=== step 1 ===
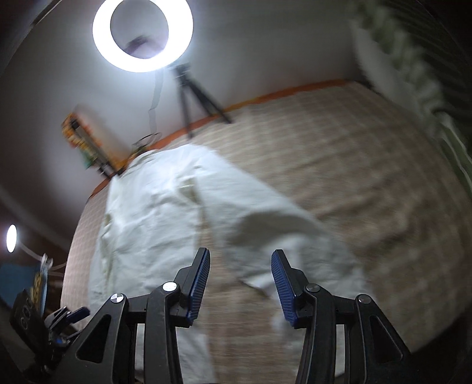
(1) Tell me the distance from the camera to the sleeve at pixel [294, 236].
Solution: Roughly 19.6 centimetres
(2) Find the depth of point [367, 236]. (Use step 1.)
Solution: Roughly 16.0 centimetres
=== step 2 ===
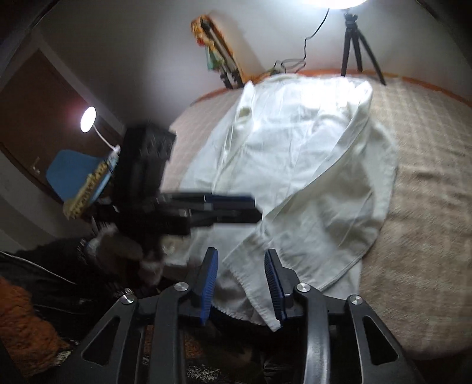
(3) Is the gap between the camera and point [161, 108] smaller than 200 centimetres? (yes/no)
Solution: Yes
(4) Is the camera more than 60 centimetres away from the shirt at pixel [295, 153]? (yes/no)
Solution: No
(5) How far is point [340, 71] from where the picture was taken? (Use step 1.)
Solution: Roughly 39.7 centimetres
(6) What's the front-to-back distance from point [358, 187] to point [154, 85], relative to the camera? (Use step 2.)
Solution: Roughly 64.4 centimetres
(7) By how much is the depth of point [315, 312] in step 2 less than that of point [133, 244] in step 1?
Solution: 23.5 centimetres
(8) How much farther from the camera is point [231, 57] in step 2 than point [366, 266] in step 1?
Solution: 33.7 centimetres
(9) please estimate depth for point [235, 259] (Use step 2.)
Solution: Roughly 21.8 centimetres
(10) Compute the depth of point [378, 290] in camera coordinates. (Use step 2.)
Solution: Roughly 12.6 centimetres
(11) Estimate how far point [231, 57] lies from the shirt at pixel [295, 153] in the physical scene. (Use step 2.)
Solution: Roughly 50.2 centimetres
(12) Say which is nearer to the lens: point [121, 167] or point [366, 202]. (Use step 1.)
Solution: Point [366, 202]
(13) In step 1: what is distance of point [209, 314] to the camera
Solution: Roughly 18.1 centimetres
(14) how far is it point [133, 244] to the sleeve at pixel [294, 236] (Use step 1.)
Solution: Roughly 27.8 centimetres
